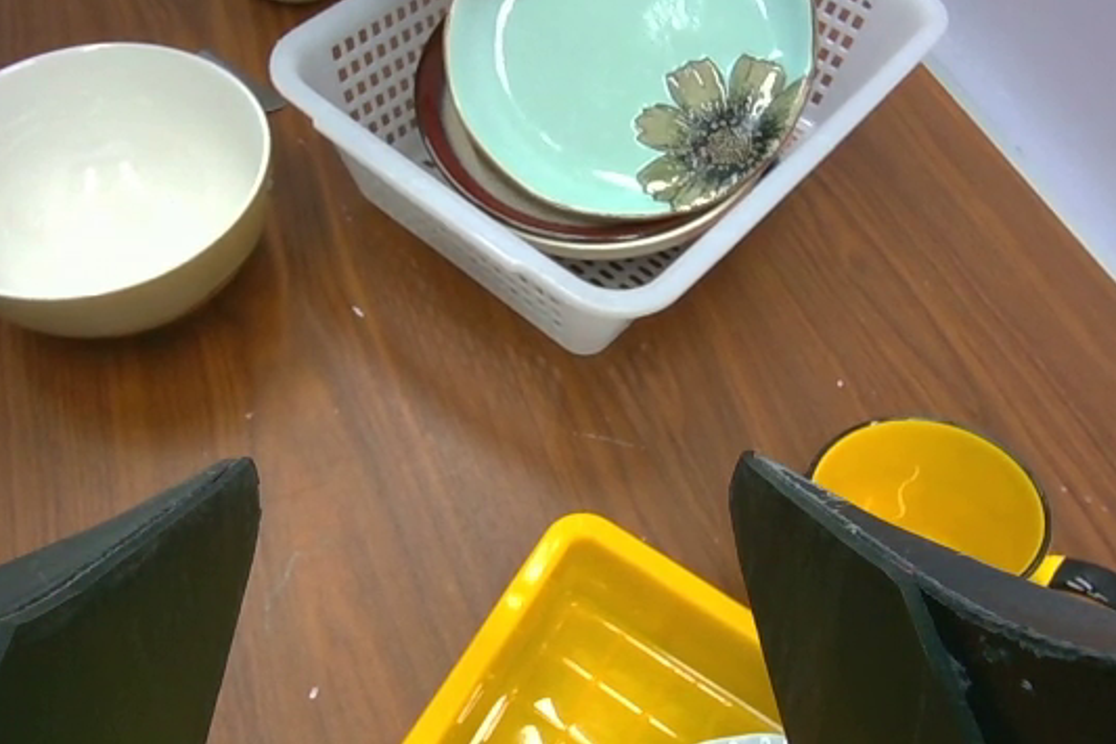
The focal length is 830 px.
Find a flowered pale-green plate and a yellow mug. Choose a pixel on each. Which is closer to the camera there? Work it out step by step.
Flowered pale-green plate: at (631, 89), depth ≈ 45.4 cm
Yellow mug: at (928, 476), depth ≈ 35.1 cm
Comparison: 35.1 < 45.4
Answer: yellow mug
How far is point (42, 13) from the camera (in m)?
0.616
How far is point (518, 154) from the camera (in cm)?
44.1
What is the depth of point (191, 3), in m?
0.631
